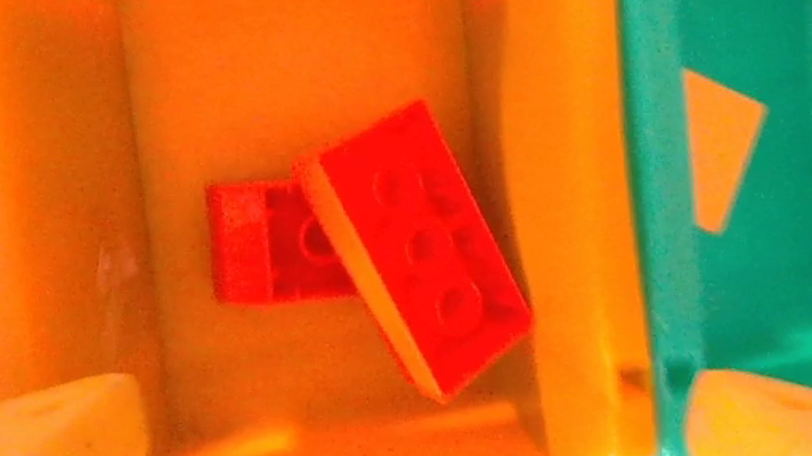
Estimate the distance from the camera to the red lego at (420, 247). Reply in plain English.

Estimated at 14.6 centimetres.

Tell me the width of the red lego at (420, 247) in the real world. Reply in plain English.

Close to 3.4 centimetres.

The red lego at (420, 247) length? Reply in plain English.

around 6.0 centimetres

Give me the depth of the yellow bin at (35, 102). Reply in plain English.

Looks like 11.5 centimetres.

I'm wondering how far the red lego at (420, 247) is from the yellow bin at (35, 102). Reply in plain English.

Roughly 8.4 centimetres in a straight line.

